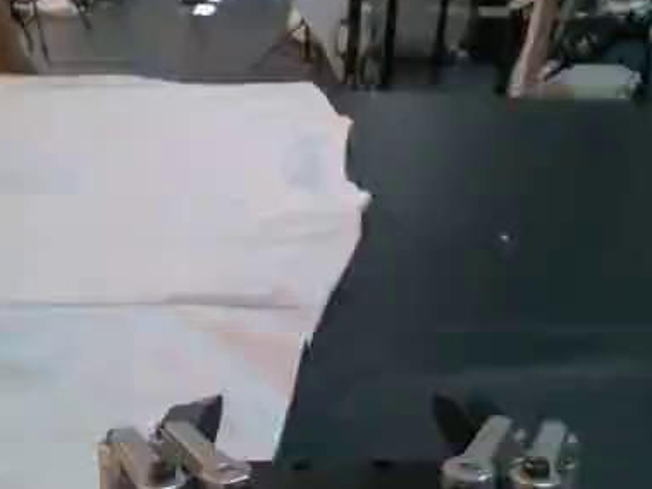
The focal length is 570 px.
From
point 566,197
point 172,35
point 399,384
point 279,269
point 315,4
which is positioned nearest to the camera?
point 399,384

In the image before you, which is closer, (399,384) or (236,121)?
(399,384)

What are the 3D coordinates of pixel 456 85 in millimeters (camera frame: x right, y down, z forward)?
(761, -924, 3403)

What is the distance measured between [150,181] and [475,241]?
0.248 metres

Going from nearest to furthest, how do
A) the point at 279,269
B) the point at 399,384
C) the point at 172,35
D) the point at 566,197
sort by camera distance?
1. the point at 399,384
2. the point at 279,269
3. the point at 566,197
4. the point at 172,35

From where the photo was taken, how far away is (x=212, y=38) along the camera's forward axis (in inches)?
170.00

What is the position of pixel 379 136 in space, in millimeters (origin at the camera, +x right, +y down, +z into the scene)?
(49, -99, 538)

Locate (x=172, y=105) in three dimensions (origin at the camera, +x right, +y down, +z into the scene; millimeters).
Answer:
(-156, -139, 579)

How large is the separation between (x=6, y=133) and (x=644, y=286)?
1.724ft

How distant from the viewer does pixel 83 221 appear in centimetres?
38.8

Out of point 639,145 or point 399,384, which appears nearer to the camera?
point 399,384

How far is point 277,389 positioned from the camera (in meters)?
0.268

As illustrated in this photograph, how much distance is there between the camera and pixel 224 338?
29.8 centimetres

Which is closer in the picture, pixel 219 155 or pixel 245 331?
pixel 245 331

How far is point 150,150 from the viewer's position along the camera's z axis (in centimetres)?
48.7

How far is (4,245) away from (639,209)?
455 millimetres

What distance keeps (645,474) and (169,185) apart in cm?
35.4

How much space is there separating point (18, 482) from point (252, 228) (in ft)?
0.709

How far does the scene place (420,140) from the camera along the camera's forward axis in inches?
21.07

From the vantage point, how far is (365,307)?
0.325 m

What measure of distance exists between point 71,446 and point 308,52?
3.708 m

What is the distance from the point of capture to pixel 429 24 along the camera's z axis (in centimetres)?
416.9

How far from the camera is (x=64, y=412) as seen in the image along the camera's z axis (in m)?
0.248
